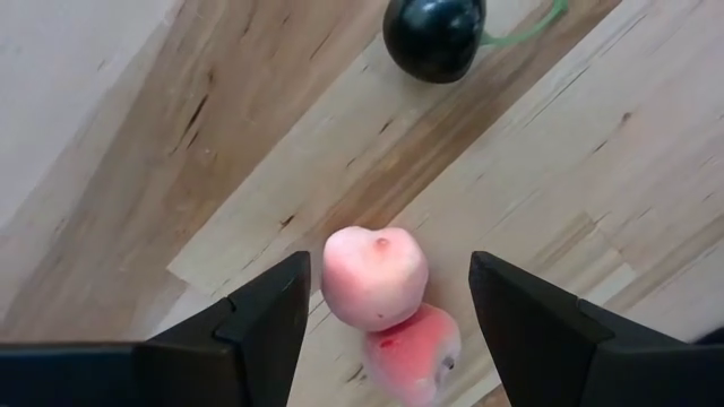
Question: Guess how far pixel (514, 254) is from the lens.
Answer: Around 130 mm.

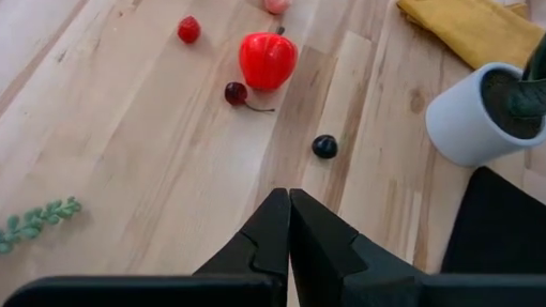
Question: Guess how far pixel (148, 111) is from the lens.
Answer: Around 321 mm.

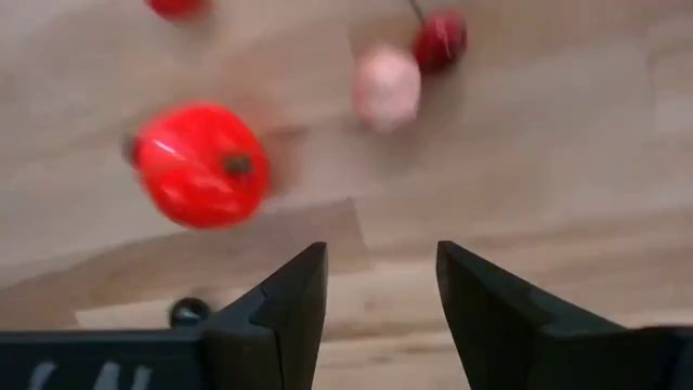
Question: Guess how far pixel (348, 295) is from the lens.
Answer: Around 204 mm.

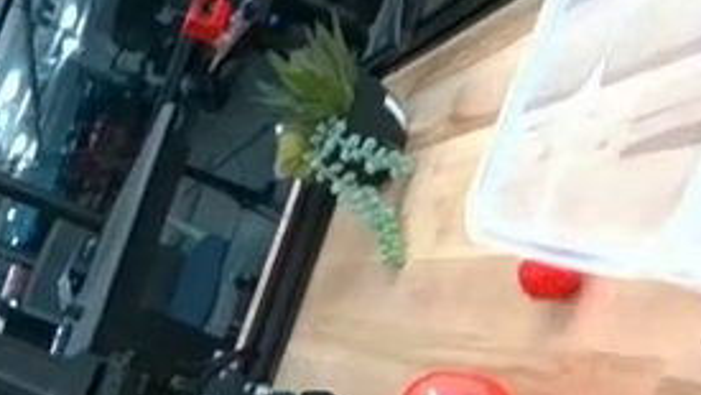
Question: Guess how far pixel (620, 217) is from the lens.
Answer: Around 386 mm.

